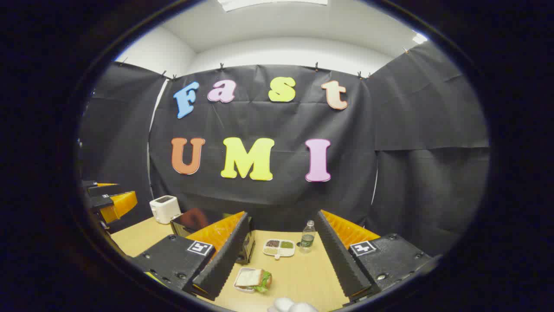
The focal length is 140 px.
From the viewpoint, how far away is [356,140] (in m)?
0.83

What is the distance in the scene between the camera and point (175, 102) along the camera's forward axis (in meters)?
0.80

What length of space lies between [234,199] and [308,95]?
95.8 centimetres

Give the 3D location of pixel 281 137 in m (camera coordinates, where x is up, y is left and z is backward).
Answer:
(0.157, -0.021, -0.876)

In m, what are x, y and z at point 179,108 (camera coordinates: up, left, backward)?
(0.447, 0.780, -0.821)

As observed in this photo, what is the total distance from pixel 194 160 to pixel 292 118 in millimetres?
755

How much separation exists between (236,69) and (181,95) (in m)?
0.53

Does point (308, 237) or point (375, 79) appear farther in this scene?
point (375, 79)

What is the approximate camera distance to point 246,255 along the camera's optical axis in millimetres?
431

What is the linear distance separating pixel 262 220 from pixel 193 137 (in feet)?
2.71

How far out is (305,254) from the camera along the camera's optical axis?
1.701 ft

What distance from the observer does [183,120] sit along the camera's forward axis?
0.84 meters

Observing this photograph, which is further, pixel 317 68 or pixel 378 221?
pixel 317 68

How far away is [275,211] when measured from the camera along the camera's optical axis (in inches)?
33.69

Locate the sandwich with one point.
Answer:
[254, 278]

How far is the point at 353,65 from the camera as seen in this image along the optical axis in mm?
838

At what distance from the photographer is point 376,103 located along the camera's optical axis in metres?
0.74

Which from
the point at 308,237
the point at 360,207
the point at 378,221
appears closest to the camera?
the point at 308,237
